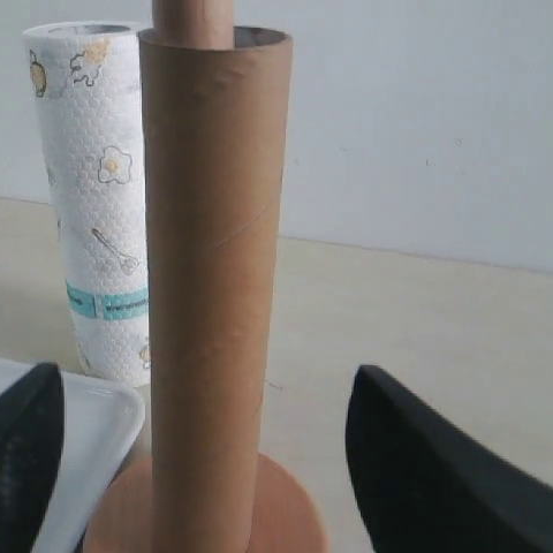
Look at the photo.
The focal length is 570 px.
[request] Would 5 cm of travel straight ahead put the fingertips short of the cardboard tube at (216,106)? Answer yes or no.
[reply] Yes.
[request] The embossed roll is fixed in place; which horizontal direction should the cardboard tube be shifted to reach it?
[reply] left
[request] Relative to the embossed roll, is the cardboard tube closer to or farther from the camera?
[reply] closer
